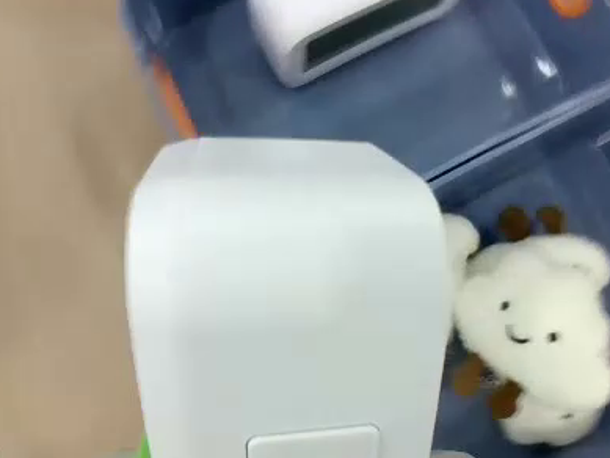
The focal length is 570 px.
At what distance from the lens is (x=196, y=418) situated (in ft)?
0.256

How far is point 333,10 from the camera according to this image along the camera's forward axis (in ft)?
1.034

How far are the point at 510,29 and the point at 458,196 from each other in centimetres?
15.7

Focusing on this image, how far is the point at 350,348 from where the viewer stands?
3.12 inches

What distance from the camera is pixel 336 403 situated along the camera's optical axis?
81 mm

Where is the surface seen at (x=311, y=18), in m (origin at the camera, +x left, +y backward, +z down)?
(-0.003, -0.314, -0.122)

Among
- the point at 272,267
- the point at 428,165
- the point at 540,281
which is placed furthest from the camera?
the point at 428,165

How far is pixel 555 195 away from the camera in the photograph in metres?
0.375

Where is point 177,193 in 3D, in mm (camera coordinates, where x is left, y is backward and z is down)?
(18, -78, -5)

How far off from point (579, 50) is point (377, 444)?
362 mm

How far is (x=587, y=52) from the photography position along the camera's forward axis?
0.347 m

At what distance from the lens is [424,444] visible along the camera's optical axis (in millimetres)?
86

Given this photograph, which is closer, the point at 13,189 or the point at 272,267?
the point at 272,267

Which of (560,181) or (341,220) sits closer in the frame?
(341,220)

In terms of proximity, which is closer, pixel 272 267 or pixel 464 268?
pixel 272 267

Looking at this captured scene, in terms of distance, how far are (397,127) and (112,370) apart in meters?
0.256

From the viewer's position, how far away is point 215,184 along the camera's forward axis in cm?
8.0

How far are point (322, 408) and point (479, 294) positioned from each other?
0.806ft

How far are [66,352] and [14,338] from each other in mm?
43

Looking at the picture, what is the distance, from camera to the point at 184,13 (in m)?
0.375

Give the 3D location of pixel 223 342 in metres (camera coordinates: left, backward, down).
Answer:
(0.011, -0.076, 0.015)

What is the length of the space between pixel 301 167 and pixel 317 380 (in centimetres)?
3.3

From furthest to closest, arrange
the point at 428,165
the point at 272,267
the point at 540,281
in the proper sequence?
the point at 428,165 → the point at 540,281 → the point at 272,267
